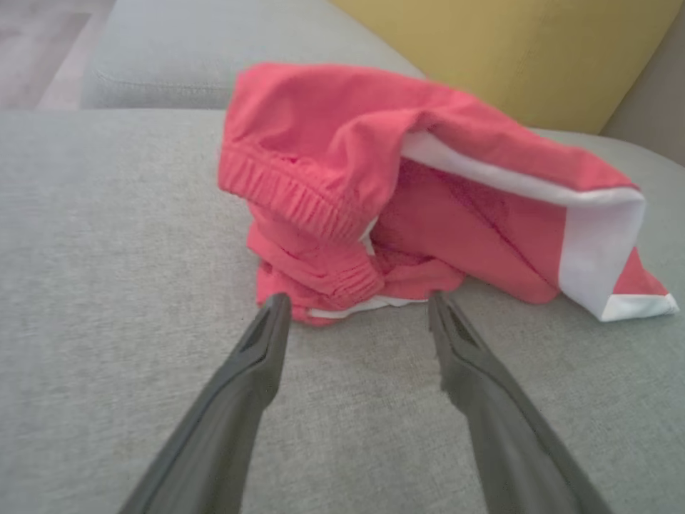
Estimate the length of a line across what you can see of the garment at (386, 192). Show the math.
Actual size ~ 15.9 cm
Edges: (235, 194), (638, 189)
Size in pixels = sqrt((638 - 235)**2 + (194 - 189)**2) = 403 px
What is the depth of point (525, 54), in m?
0.528
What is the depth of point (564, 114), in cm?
61.0
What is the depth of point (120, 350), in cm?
13.3
